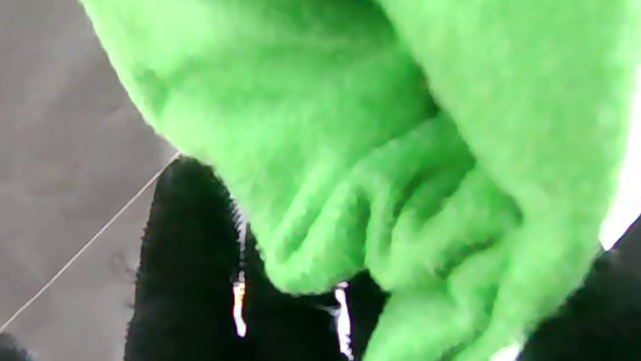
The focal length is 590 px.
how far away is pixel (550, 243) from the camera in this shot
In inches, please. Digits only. 2.7
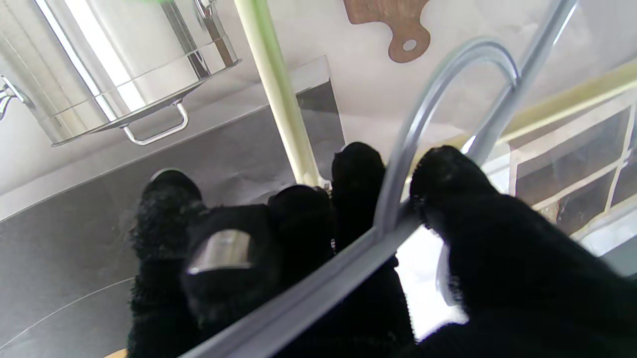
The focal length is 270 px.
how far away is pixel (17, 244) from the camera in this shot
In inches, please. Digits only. 15.5
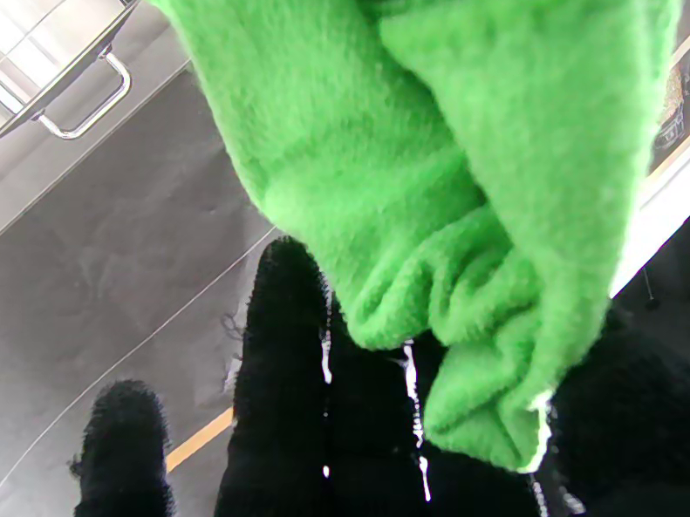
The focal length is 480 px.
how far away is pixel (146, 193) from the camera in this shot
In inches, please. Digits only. 19.3
